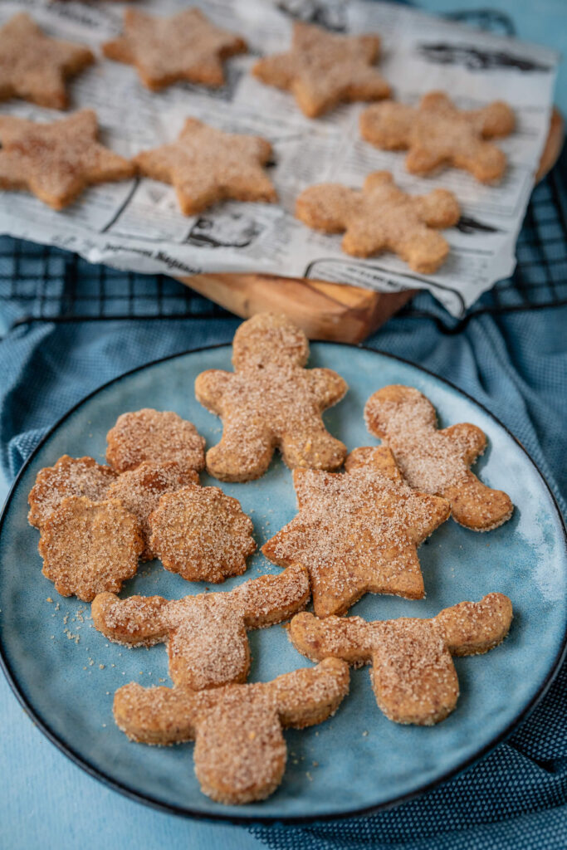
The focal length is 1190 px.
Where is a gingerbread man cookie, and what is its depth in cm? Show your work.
Position in the image: (235, 724)
Edge pixels: (131, 738), (334, 710)
Apparent size = sqrt((334 - 131)^2 + (738 - 710)^2) = 205 px
Real size: about 6.5 cm
Depth = focal length * real size / apparent size = 1190 * 6.5 / 205 = 37.7 cm
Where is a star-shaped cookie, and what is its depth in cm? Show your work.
Position in the image: (357, 531)
Edge pixels: (281, 565), (418, 492)
Apparent size = sqrt((418 - 281)^2 + (565 - 492)^2) = 155 px
Real size: about 5.6 cm
Depth = focal length * real size / apparent size = 1190 * 5.6 / 155 = 43.0 cm
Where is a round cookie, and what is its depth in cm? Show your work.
Position in the image: (90, 546)
Edge pixels: (46, 577), (133, 516)
Apparent size = sqrt((133 - 46)^2 + (577 - 516)^2) = 106 px
Real size: about 3.7 cm
Depth = focal length * real size / apparent size = 1190 * 3.7 / 106 = 41.5 cm
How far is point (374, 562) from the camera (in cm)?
41.8
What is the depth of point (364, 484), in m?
0.438
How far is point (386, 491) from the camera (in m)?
0.435
